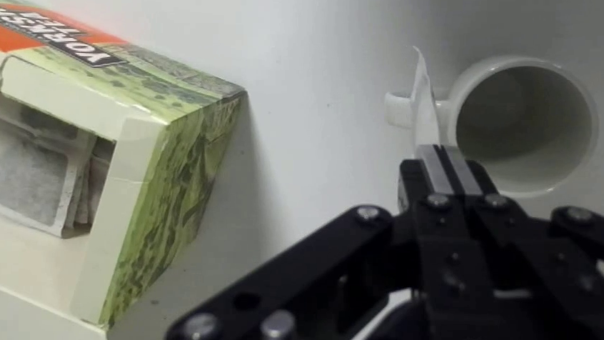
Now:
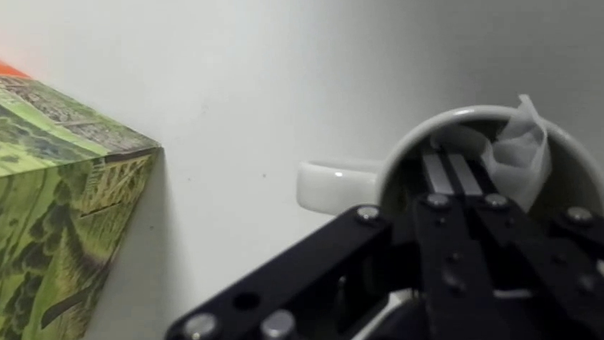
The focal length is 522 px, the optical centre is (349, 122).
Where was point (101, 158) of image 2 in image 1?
[219, 101]
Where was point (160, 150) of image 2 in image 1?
[245, 92]
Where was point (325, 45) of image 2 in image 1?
[370, 4]
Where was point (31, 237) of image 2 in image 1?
[187, 159]
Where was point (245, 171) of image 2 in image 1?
[313, 103]
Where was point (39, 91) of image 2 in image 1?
[146, 53]
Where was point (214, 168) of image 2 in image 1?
[289, 103]
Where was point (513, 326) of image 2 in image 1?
on the gripper
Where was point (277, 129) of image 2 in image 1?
[337, 70]
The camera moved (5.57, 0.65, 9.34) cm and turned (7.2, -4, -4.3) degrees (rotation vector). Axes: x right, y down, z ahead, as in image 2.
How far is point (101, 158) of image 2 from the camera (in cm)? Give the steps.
Same point in image 1: (219, 101)
Lens distortion: small
Without the rotation = (219, 101) rotated by (-7.2, 4, 4.3) degrees = (256, 158)
Shift in x = 256 - 101 = 155 px
Pixels from centre = 256 - 349 = -93 px
Depth = (focal length * move right - pixels from centre * move ahead) / shift = (522 * 5.57 - (-93) * 9.34) / 155 = (2907.54 - (-868.62)) / 155 = 3776.16 / 155 = 24.4 cm
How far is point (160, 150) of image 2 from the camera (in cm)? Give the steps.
Same point in image 1: (245, 92)
Lens distortion: small
Without the rotation = (245, 92) rotated by (-7.2, 4, 4.3) degrees = (283, 151)
Shift in x = 283 - 160 = 123 px
Pixels from centre = 283 - 349 = -66 px
Depth = (focal length * move right - pixels from centre * move ahead) / shift = (522 * 5.57 - (-66) * 9.34) / 123 = (2907.54 - (-616.44)) / 123 = 3523.98 / 123 = 28.7 cm
